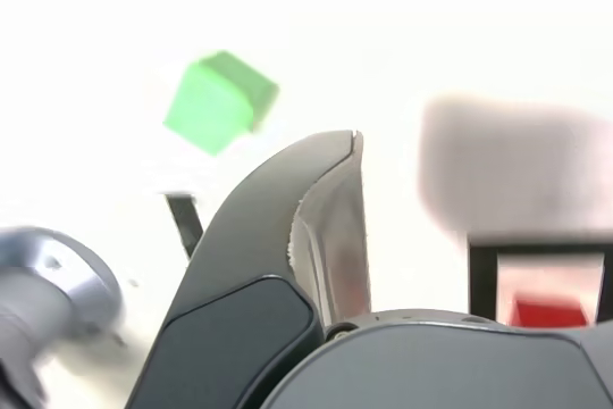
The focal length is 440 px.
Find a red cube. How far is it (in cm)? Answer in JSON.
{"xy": [548, 310], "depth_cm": 28.5}
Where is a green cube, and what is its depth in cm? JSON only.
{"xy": [218, 101], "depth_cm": 21.1}
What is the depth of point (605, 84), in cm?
21.9
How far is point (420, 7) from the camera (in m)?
0.216
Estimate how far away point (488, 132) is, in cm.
23.9
